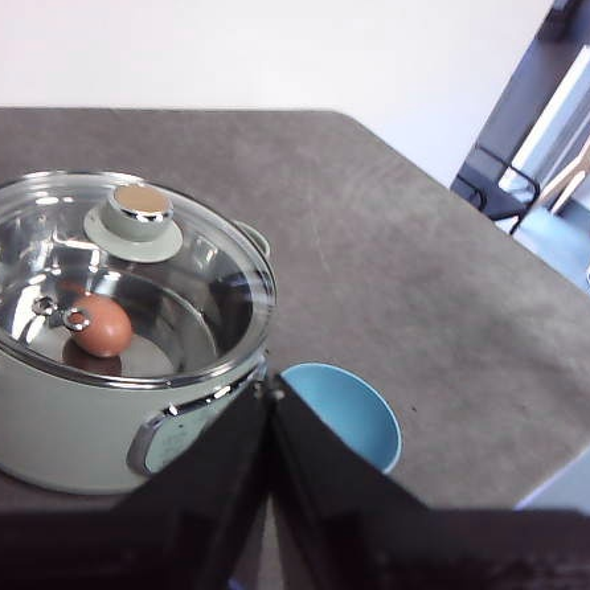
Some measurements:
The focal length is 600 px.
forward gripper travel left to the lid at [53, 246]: 0.36 m
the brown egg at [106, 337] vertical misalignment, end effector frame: Down by 0.13 m
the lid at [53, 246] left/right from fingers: Left by 0.18 m
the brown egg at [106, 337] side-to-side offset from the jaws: Left by 0.12 m
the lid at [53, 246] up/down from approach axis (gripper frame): Down by 0.08 m
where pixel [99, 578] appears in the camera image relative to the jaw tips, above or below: Below
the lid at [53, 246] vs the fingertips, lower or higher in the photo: Higher
